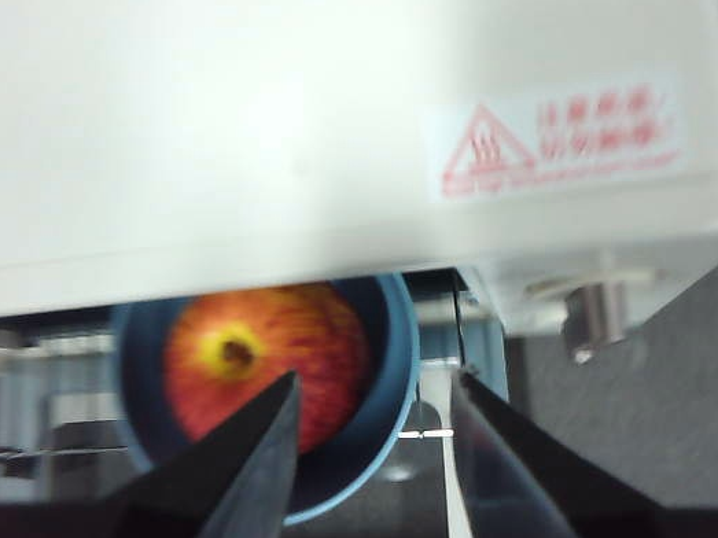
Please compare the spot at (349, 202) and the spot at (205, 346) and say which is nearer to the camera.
The spot at (349, 202)
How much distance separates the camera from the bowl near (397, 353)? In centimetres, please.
About 23.6 centimeters
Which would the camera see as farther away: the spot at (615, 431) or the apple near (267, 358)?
The spot at (615, 431)
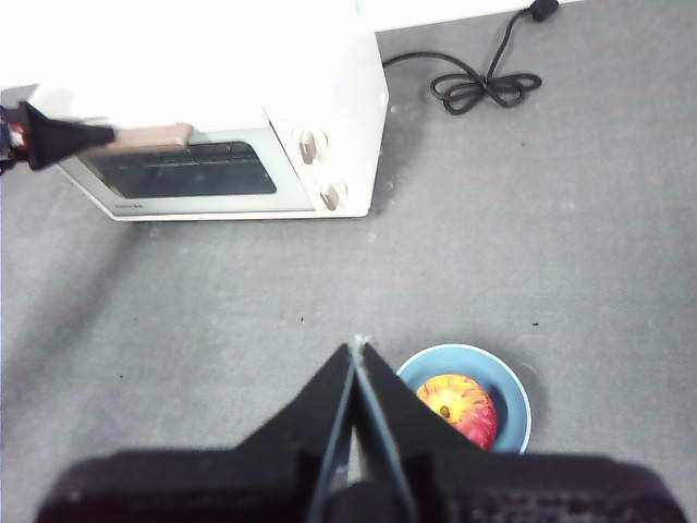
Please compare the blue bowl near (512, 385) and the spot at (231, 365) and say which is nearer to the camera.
The blue bowl near (512, 385)
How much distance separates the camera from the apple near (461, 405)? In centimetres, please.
About 40.2 centimeters
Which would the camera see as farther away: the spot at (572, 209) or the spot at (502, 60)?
The spot at (502, 60)
